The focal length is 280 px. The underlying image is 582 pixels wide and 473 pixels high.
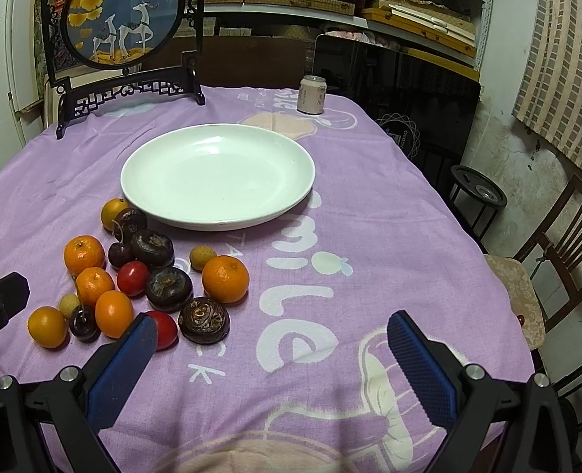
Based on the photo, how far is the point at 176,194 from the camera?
326 mm

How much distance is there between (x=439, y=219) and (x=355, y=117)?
39.3 cm

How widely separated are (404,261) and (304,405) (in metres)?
0.194

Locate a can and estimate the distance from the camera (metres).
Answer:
[312, 95], 0.595 metres

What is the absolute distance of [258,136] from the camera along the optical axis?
17.02 inches

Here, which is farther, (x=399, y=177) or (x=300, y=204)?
(x=399, y=177)

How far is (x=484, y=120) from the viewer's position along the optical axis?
1249 millimetres

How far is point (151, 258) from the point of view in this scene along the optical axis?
0.758 ft

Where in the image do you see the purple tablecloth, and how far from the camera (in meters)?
[390, 234], 0.325 meters

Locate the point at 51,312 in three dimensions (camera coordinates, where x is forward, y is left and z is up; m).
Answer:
(0.160, 0.199, -0.065)

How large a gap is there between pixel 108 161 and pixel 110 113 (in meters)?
0.318

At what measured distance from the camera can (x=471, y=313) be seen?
0.793 feet

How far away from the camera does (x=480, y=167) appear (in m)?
1.350

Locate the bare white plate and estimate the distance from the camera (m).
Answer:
[142,185], 0.321 m

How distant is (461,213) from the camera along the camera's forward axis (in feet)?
4.747

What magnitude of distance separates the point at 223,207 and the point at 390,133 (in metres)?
1.284

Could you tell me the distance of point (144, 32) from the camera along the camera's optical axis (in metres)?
0.460

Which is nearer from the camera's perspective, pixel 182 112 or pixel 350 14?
pixel 182 112

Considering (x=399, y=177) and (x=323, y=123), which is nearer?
(x=399, y=177)

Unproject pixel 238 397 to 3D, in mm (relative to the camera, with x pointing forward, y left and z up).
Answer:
(172, 36, -115)
